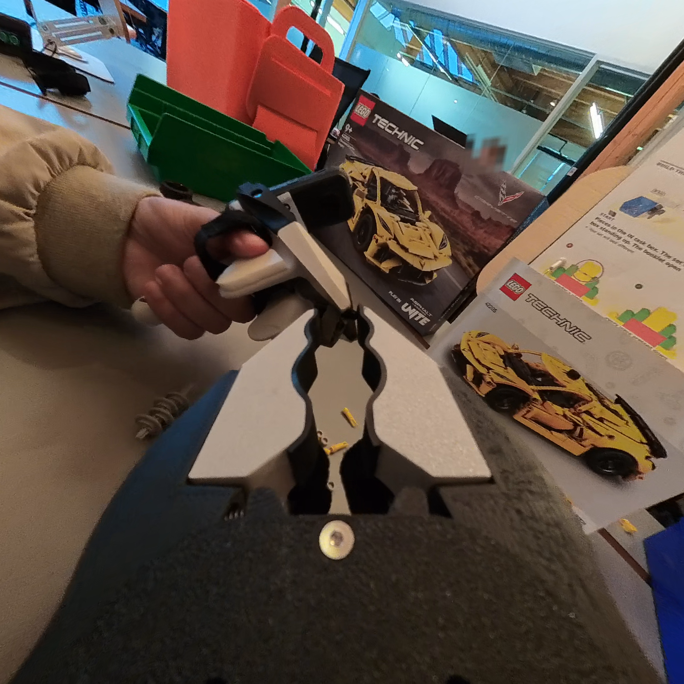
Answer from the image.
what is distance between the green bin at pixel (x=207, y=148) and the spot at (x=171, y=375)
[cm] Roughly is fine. 41
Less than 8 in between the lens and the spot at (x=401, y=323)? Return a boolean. False
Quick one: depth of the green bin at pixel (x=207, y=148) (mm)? 456
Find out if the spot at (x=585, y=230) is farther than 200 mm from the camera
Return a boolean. True
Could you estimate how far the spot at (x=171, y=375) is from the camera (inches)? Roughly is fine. 9
